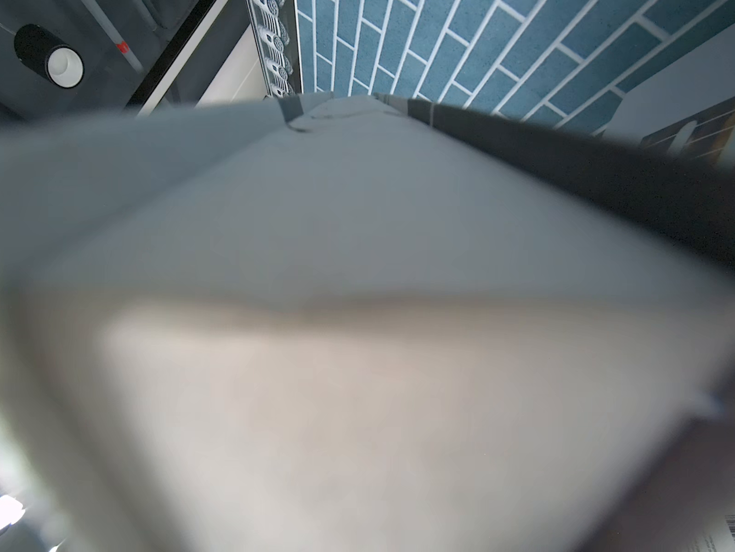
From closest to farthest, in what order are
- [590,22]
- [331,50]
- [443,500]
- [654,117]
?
[443,500] < [654,117] < [590,22] < [331,50]

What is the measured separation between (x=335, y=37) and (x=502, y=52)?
0.912 feet

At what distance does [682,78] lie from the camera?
0.263 meters

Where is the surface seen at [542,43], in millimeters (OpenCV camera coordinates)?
(206, -258, 393)

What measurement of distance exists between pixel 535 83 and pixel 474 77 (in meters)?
0.083

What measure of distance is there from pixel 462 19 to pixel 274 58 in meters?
0.427

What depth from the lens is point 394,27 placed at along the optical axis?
18.56 inches

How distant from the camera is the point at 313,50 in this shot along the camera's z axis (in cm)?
59.3

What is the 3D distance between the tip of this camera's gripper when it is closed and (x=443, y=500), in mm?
36

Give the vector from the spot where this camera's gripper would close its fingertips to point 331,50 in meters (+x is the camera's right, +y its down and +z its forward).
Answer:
(-0.060, -0.431, 0.480)

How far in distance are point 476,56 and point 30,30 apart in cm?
178.3

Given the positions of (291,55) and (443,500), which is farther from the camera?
(291,55)

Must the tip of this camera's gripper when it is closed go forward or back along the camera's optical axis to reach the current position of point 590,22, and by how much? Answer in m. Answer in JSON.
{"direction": "forward", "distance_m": 0.261}

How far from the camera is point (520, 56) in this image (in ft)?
1.374

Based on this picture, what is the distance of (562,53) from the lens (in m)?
0.392

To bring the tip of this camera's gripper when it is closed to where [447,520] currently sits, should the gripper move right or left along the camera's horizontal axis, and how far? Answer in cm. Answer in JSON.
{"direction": "right", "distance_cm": 2.4}

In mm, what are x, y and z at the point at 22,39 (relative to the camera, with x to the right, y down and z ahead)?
(-1368, -875, 1194)

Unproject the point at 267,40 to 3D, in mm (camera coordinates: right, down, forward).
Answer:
(-204, -442, 635)

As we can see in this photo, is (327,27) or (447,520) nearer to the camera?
(447,520)

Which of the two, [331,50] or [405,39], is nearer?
[405,39]

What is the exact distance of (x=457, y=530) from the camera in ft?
0.217

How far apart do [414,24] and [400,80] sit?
0.102m

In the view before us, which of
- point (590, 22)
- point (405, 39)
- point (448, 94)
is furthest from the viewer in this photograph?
point (448, 94)

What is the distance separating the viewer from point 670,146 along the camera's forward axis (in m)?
0.237

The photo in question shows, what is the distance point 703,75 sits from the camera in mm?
246

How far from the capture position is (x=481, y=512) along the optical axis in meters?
0.067

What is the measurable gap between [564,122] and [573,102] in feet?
0.115
